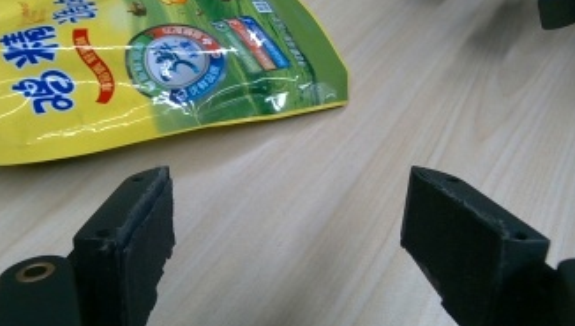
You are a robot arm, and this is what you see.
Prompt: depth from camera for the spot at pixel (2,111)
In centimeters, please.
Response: approx. 13.5 centimeters

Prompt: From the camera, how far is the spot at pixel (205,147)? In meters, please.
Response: approx. 0.165 meters

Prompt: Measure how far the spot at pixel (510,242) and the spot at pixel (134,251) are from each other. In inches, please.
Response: approx. 2.7 inches

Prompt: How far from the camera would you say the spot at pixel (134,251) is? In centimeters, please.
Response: approx. 7.0 centimeters

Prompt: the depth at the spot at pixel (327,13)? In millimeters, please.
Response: approx. 230 millimeters

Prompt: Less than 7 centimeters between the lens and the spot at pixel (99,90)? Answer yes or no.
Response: no

